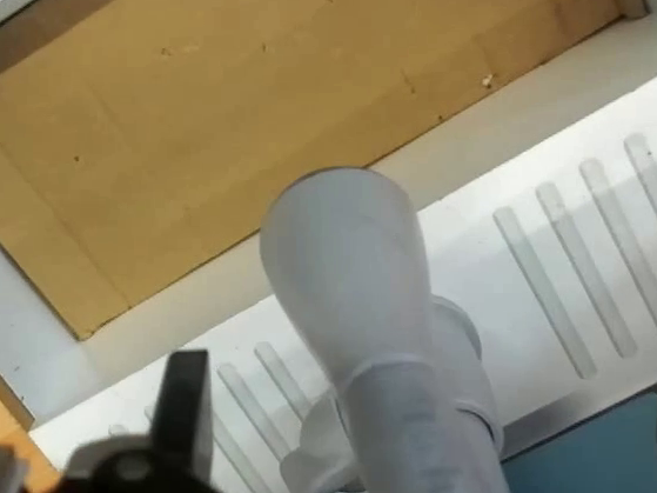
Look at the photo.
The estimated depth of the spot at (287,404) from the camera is 14.5 inches.
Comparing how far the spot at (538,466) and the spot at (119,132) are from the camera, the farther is the spot at (119,132).
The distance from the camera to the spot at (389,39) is 16.7 inches.
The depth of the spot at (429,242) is 13.6 inches.
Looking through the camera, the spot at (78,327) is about 18.0 inches away.
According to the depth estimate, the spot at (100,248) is 17.5 inches from the camera.
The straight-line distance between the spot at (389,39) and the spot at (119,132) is 5.5 inches.
